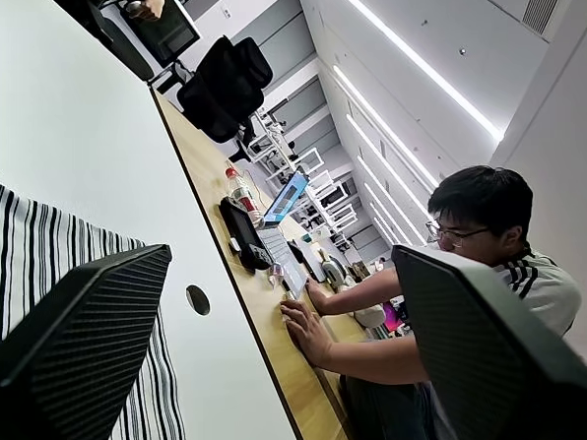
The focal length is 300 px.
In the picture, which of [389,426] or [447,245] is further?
[447,245]

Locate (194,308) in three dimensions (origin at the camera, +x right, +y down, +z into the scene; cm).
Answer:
(-13.5, 12.1, 39.8)

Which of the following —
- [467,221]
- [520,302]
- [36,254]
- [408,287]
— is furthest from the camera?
[467,221]

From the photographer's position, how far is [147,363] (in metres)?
0.275

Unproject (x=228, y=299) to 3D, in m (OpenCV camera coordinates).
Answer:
(-0.109, 0.134, 0.494)

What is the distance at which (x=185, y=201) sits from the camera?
57.5 cm

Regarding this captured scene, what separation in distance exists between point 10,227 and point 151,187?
26.1cm

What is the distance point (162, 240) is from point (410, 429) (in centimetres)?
62.6

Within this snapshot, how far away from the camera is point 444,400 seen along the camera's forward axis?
75 mm

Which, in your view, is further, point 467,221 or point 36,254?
point 467,221

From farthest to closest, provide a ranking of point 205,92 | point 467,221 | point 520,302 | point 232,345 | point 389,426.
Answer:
point 205,92 → point 467,221 → point 389,426 → point 232,345 → point 520,302

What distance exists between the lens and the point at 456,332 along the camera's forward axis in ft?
0.227

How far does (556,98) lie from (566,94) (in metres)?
0.087

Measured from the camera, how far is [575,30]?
6.258ft

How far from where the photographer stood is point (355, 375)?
0.654 meters

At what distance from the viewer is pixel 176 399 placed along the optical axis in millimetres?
279

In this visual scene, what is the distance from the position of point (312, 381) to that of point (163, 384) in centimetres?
39.6

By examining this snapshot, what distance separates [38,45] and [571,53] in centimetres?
281.3

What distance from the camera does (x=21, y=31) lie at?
42.3 cm

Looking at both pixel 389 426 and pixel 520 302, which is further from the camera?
pixel 389 426

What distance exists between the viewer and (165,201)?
508 millimetres

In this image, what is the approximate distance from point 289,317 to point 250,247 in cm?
18.1

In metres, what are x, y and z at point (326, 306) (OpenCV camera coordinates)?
(0.111, 0.293, 0.996)
